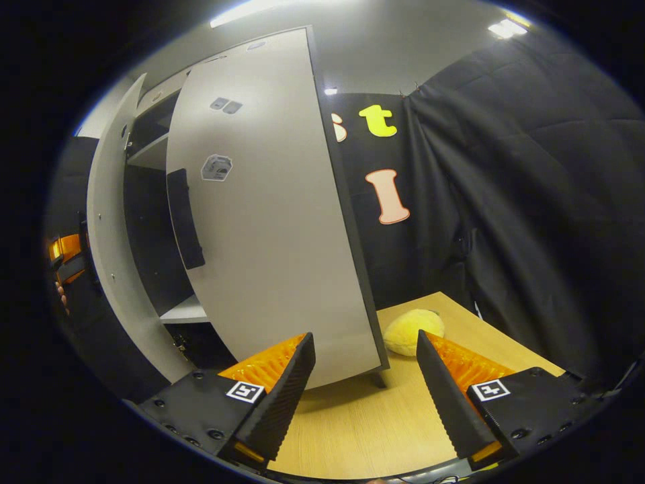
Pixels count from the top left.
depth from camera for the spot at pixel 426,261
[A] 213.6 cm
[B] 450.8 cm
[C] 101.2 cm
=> C
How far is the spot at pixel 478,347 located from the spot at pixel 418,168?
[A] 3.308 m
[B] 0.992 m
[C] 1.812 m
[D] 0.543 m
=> B
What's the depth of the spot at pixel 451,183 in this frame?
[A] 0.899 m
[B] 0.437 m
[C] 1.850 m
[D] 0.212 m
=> A
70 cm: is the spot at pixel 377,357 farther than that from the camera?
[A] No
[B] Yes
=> A
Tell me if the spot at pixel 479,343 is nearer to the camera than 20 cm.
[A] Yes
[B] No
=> B
